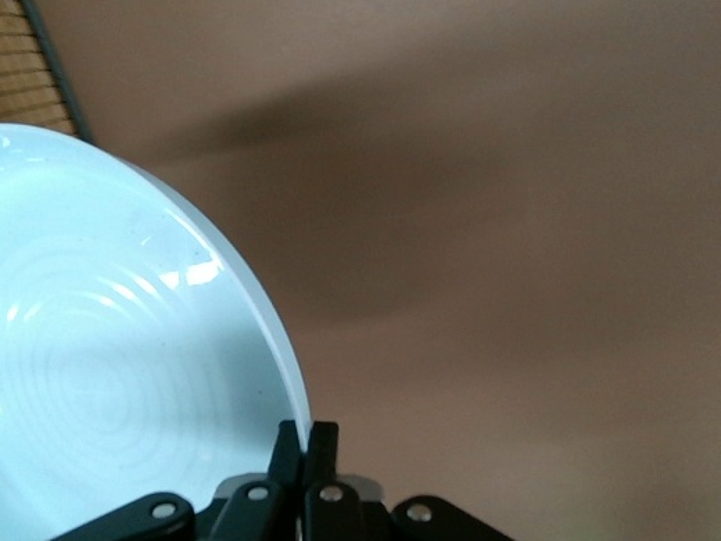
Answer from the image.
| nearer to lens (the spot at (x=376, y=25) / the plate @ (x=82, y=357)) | plate @ (x=82, y=357) |
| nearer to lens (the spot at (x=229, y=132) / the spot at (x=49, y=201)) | spot at (x=49, y=201) |
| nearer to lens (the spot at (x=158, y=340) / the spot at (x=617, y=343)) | spot at (x=158, y=340) |
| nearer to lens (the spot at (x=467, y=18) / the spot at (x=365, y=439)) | spot at (x=467, y=18) |
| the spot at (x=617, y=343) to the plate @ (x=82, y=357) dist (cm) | 42.7 |
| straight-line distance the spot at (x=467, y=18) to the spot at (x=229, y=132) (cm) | 19.9 |
